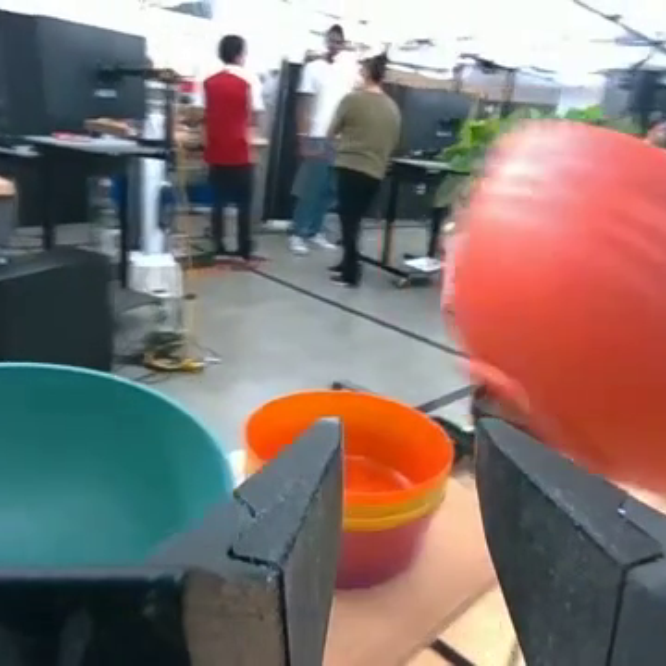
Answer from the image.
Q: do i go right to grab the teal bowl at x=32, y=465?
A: No
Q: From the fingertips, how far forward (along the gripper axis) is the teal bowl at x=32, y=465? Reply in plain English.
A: 13.7 cm forward.
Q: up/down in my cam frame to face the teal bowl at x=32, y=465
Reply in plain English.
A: Direction: down.
